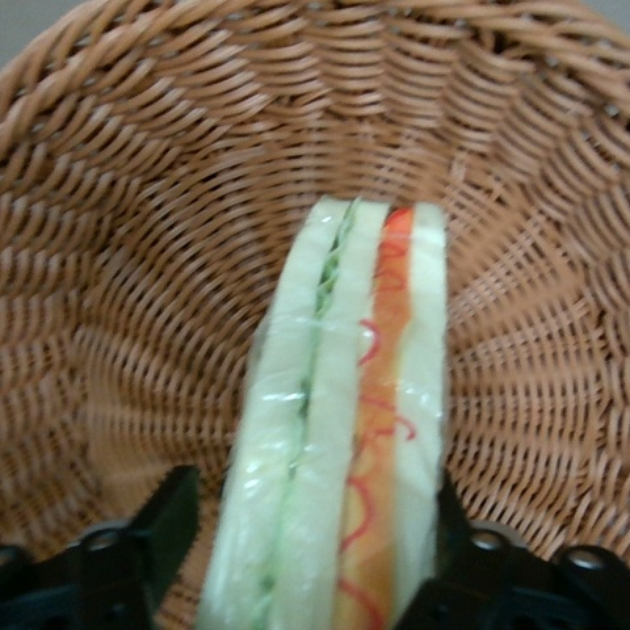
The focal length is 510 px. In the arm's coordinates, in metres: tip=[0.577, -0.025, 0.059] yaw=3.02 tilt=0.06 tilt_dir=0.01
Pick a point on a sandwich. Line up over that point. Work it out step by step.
Sandwich: at (341, 433)
Going straight down, the gripper lands at: (313, 484)
Gap right in the image: about 0.012 m
Gap up in the image: about 0.032 m
Image right, in the arm's axes = (cos(yaw), sin(yaw)) = (cos(3.02), sin(3.02)) = (-0.993, 0.121)
Image up, in the arm's axes = (-sin(yaw), cos(yaw)) = (-0.121, -0.993)
Move = gap right * image right + gap up * image up = 0.012 * (-0.993, 0.121) + 0.032 * (-0.121, -0.993) = (-0.016, -0.030) m
Goal = tip + move = (0.577, -0.025) + (-0.016, -0.030) = (0.561, -0.055) m
Distance to move = sqrt((-0.016)^2 + (-0.030)^2) = 0.034 m
Already lined up (within 0.02 m)? 0.034 >= 0.02, so no
